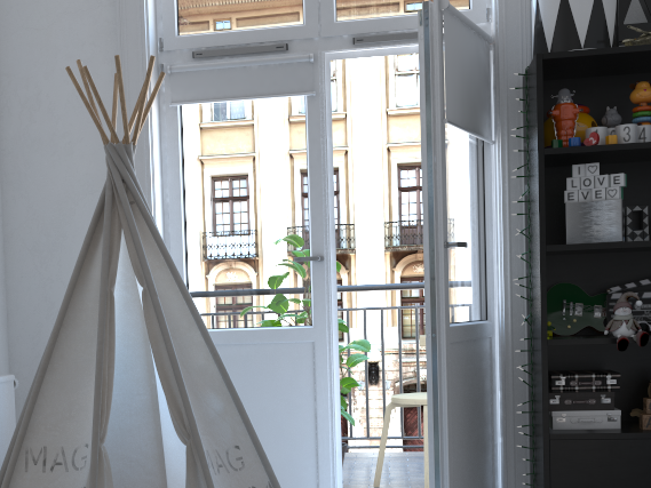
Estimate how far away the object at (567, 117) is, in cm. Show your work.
Endpoints: (570, 90), (556, 138)
Actual size ≈ 16.2 cm
Apparent size = √((570 - 556)² + (138 - 90)²) = 50 px
Focal length ≈ 1010 px
Depth = focal length · actual size / apparent size = 1010 · 16.2 / 50 = 327.2 cm
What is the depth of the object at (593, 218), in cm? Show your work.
Endpoints: (565, 221), (622, 221)
Actual size ≈ 18.6 cm
Apparent size = 622 - 565 = 57 px
Depth = focal length · actual size / apparent size = 1010 · 18.6 / 57 = 329.6 cm
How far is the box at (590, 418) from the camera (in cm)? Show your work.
Endpoints: (551, 420), (620, 419)
Actual size ≈ 23.2 cm
Apparent size = √((620 - 551)² + (420 - 419)²) = 69 px
Depth = focal length · actual size / apparent size = 1010 · 23.2 / 69 = 339.6 cm
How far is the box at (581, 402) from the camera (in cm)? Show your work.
Endpoints: (548, 401), (614, 400)
Actual size ≈ 22.0 cm
Apparent size = √((614 - 548)² + (401 - 400)²) = 66 px
Depth = focal length · actual size / apparent size = 1010 · 22.0 / 66 = 336.7 cm
